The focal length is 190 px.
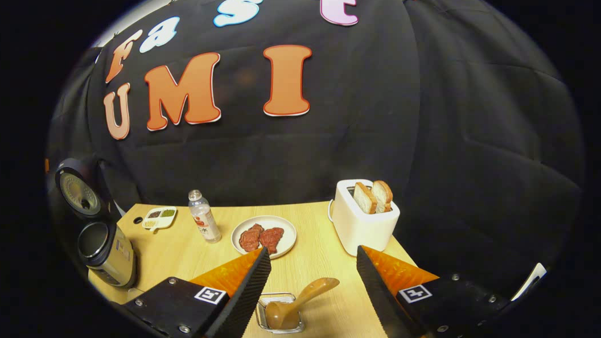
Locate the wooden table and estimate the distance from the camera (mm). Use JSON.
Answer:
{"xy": [322, 270], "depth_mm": 396}

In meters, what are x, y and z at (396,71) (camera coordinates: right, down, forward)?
(0.378, -0.446, 0.562)

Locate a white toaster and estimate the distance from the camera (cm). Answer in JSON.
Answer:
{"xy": [365, 222], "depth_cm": 36.9}

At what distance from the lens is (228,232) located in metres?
0.55

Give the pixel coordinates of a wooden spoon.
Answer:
(305, 297)

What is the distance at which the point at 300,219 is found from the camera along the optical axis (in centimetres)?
62.6

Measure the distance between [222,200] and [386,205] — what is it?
65.1 centimetres

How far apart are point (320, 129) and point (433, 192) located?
0.55 m

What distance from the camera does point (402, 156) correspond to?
0.73 meters

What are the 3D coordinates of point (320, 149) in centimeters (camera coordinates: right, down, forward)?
(7.6, -8.2, 68.2)

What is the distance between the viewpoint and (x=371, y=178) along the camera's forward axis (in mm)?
756

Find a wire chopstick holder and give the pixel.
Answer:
(288,330)

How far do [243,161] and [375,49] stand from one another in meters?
0.73

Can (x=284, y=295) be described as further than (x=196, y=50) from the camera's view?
No

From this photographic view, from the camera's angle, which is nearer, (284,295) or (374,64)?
(284,295)

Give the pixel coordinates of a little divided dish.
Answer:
(159, 217)

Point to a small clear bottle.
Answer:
[204, 217]

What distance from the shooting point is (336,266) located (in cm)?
40.5

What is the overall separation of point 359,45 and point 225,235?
91.3 centimetres

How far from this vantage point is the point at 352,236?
40.5 cm

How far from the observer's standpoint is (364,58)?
0.54 meters

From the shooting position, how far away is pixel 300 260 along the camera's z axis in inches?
17.10

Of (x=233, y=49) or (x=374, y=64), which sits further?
(x=374, y=64)
